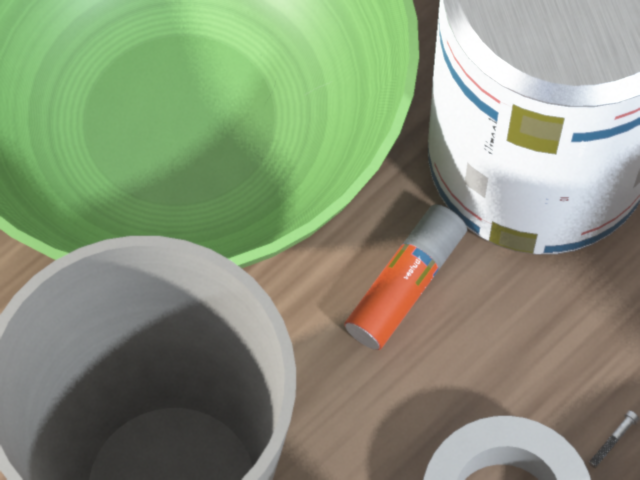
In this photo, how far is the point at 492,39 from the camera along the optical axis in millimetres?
493

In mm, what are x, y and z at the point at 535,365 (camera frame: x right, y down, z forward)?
(68, 40, 571)

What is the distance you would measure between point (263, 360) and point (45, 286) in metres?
0.06

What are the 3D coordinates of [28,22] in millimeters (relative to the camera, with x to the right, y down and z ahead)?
(-98, -73, 603)

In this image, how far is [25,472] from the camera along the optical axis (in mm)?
471

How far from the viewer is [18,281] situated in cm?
58.6

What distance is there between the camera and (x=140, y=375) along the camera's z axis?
1.775ft

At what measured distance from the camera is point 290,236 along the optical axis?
532mm

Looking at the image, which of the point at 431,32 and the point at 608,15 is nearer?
the point at 608,15

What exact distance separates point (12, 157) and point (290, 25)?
104mm

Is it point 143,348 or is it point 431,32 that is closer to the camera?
point 143,348

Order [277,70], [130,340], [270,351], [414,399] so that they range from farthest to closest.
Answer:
1. [277,70]
2. [414,399]
3. [130,340]
4. [270,351]

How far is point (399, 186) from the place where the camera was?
59.7 cm

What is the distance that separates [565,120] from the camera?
49.7 cm

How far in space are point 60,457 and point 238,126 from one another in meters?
0.14

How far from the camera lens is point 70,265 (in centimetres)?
47.7

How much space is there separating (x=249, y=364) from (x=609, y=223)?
0.14 m
